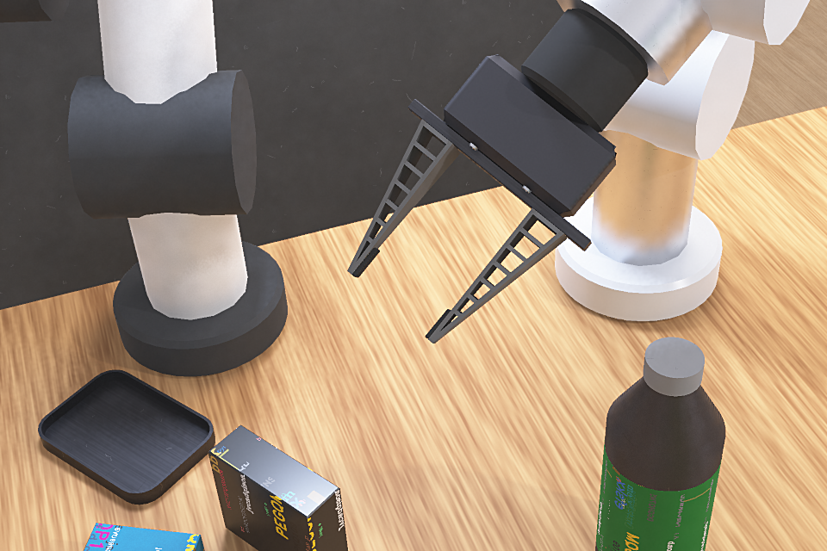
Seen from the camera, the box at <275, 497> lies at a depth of 67.2 cm.
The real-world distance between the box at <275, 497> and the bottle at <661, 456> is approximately 21.6 cm.
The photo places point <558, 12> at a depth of 135.6 cm.
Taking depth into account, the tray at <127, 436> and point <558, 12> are 77.4 cm apart.
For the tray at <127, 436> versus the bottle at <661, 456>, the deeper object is the tray.
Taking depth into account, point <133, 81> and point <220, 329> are 18.6 cm apart.
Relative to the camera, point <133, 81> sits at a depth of 74.9 cm.
